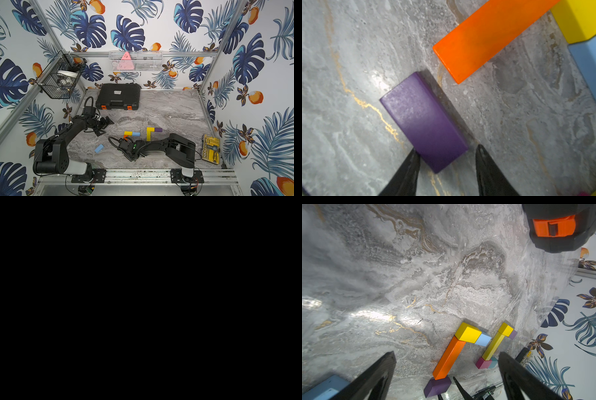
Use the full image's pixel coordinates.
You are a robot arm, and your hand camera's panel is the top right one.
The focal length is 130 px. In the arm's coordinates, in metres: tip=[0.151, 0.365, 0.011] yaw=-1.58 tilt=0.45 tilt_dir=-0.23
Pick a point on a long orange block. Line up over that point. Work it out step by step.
Long orange block: pixel (495, 23)
Spot straight below the gripper: (450, 153)
Offset right in the image ≈ 0.028 m
Offset up in the image ≈ 0.086 m
Image right, in the arm's axes = (cos(yaw), sin(yaw)) = (cos(-1.58), sin(-1.58)) = (-0.009, -1.000)
Image up, in the arm's axes = (-sin(yaw), cos(yaw)) = (1.000, -0.009)
Move = offset right × image right + offset up × image up = 0.028 × (-0.009, -1.000) + 0.086 × (1.000, -0.009) = (0.086, -0.029) m
Target = tip + move = (0.151, 0.365) + (0.086, -0.029) = (0.237, 0.336) m
Length of the move = √(0.086² + (-0.029)²) = 0.091 m
Lined up before moving (within 0.02 m)? 0.091 ≥ 0.02, so no
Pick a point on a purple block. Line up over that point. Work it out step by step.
Purple block: pixel (423, 119)
Spot straight below the gripper: (450, 153)
Offset right in the image ≈ -0.018 m
Offset up in the image ≈ 0.028 m
Image right, in the arm's axes = (cos(yaw), sin(yaw)) = (cos(-1.58), sin(-1.58)) = (-0.009, -1.000)
Image up, in the arm's axes = (-sin(yaw), cos(yaw)) = (1.000, -0.009)
Move = offset right × image right + offset up × image up = -0.018 × (-0.009, -1.000) + 0.028 × (1.000, -0.009) = (0.028, 0.018) m
Target = tip + move = (0.151, 0.365) + (0.028, 0.018) = (0.179, 0.383) m
Length of the move = √(0.028² + 0.018²) = 0.033 m
Lined up before moving (within 0.02 m)? 0.033 ≥ 0.02, so no
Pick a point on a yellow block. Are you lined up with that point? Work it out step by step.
Yellow block: pixel (587, 5)
Spot straight below the gripper: (450, 153)
Offset right in the image ≈ 0.091 m
Offset up in the image ≈ 0.098 m
Image right, in the arm's axes = (cos(yaw), sin(yaw)) = (cos(-1.58), sin(-1.58)) = (-0.009, -1.000)
Image up, in the arm's axes = (-sin(yaw), cos(yaw)) = (1.000, -0.009)
Move = offset right × image right + offset up × image up = 0.091 × (-0.009, -1.000) + 0.098 × (1.000, -0.009) = (0.097, -0.092) m
Target = tip + move = (0.151, 0.365) + (0.097, -0.092) = (0.248, 0.273) m
Length of the move = √(0.097² + (-0.092)²) = 0.134 m
Lined up (within 0.02 m)? 0.134 ≥ 0.02, so no
